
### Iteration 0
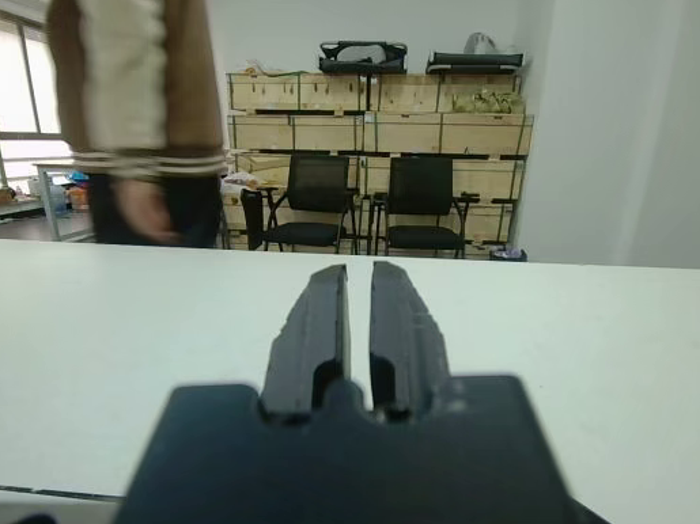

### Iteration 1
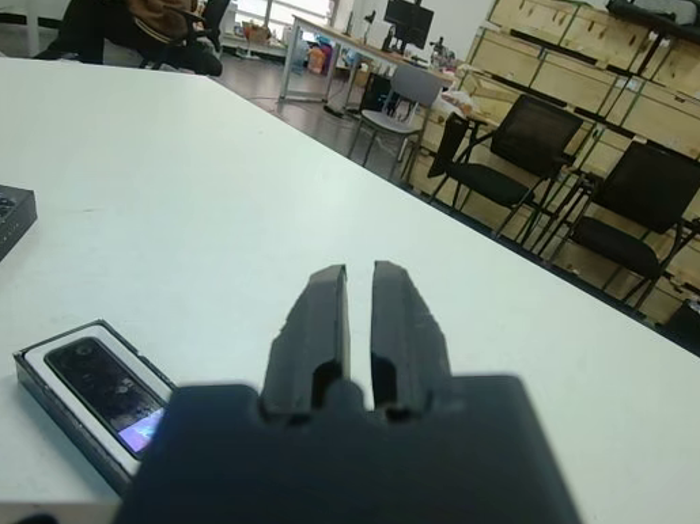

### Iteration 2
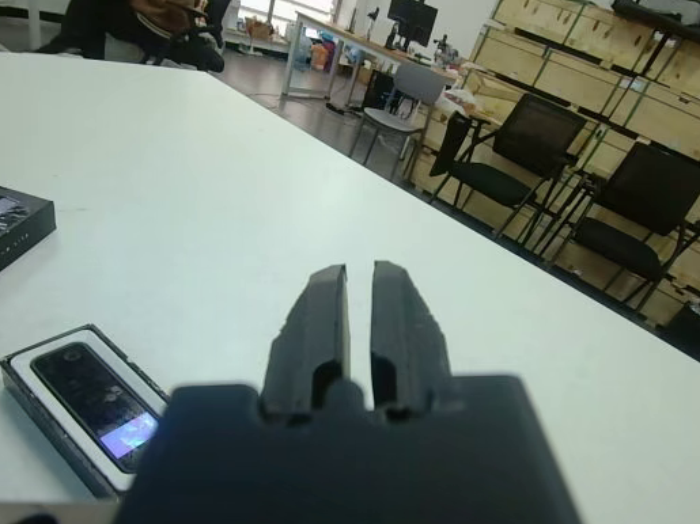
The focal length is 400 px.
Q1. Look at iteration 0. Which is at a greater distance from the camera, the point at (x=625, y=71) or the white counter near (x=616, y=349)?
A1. The point at (x=625, y=71).

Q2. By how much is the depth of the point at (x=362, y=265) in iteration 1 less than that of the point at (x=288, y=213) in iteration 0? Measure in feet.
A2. 7.6 ft.

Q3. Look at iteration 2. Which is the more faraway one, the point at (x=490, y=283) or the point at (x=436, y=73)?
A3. The point at (x=436, y=73).

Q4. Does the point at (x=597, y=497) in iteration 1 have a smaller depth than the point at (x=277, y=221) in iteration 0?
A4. Yes.

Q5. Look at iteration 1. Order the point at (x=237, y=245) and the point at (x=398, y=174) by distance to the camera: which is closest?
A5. The point at (x=237, y=245).

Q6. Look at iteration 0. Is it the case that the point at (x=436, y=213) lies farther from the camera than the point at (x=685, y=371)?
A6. Yes.

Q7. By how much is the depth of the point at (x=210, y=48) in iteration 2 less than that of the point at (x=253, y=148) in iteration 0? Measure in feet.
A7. 2.0 ft.

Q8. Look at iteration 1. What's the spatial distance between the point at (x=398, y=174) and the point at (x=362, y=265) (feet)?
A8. 8.6 ft.

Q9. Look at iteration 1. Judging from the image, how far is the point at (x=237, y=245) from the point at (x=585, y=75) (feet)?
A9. 8.8 ft.

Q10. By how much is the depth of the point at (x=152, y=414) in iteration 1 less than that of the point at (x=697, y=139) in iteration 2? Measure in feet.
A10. 6.1 ft.

